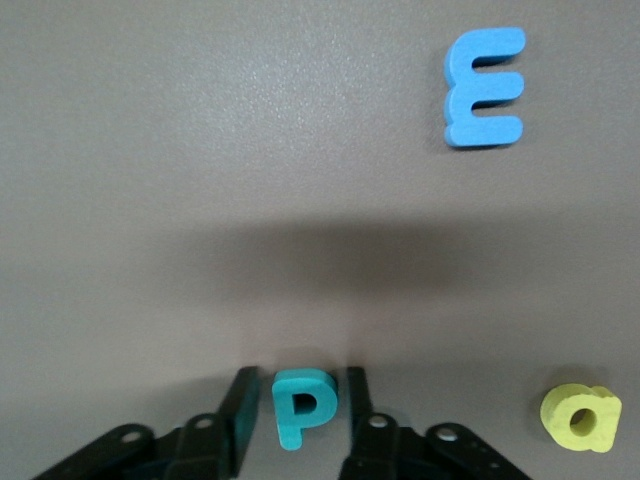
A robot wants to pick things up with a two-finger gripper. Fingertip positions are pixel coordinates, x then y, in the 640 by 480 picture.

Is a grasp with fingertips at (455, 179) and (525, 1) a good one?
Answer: Yes

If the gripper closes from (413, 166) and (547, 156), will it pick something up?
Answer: No

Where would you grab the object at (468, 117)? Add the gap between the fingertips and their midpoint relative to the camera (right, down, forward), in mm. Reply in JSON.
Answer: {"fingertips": [[410, 96], [549, 85]], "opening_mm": 46, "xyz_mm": [53, -52, 130]}

